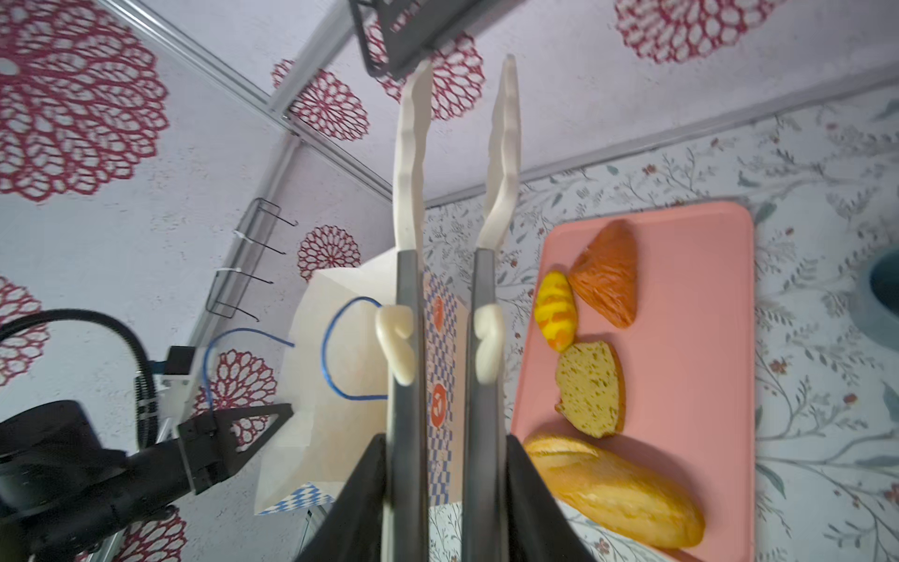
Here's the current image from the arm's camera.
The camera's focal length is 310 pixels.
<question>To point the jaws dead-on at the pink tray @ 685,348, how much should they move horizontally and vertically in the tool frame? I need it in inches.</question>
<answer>Move 11.3 inches to the right and 6.1 inches down.</answer>
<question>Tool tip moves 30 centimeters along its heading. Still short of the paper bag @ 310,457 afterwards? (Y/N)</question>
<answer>N</answer>
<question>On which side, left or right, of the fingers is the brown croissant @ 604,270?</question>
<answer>I'm going with right.</answer>
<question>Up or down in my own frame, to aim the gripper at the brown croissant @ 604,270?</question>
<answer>Shift down.</answer>
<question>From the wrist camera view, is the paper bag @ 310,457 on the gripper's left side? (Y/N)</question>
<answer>Y</answer>
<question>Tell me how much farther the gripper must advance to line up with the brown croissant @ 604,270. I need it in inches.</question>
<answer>It's 12.7 inches.</answer>
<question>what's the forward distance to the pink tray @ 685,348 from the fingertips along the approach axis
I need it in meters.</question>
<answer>Around 0.232 meters forward.</answer>
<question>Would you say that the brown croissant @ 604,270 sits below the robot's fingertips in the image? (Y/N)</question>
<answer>N.</answer>
